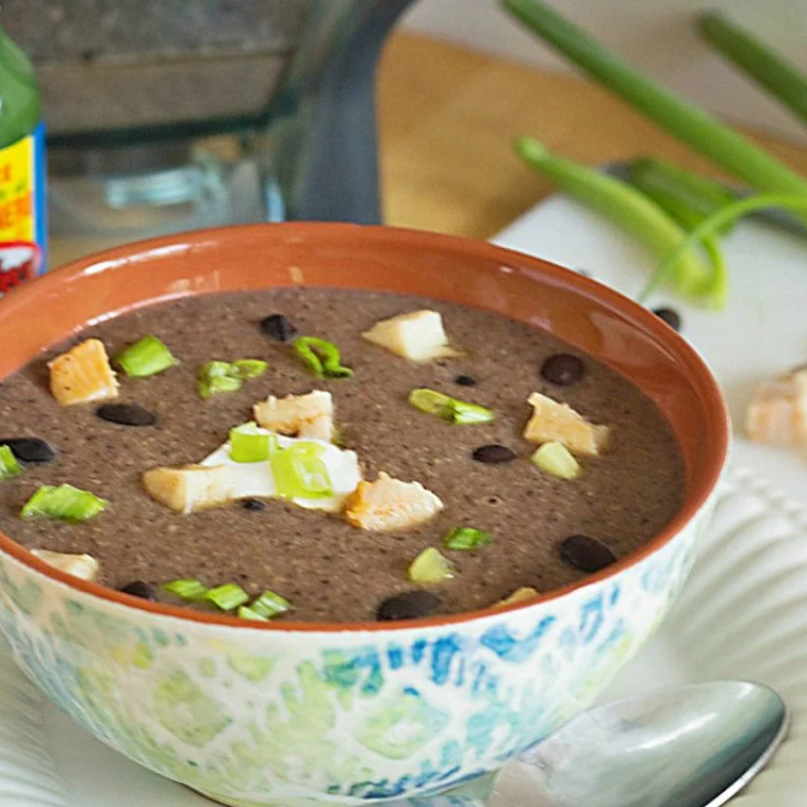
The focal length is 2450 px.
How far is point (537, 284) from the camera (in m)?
0.509
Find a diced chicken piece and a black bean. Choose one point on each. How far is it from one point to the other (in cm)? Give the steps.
Diced chicken piece: at (193, 487), depth ≈ 44.8 cm
Black bean: at (23, 449), depth ≈ 46.0 cm
Offset across the image ≈ 3.3 cm
Depth offset = 46.0 - 44.8 = 1.2 cm
Straight-line distance = sqrt(offset across the image^2 + depth offset^2) = sqrt(3.3^2 + 1.2^2) = 3.5 cm
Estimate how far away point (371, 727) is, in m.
0.413
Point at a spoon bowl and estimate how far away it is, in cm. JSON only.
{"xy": [639, 766], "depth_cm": 45.2}
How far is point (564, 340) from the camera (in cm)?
50.7
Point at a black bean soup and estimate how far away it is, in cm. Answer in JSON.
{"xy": [372, 427], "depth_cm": 47.7}
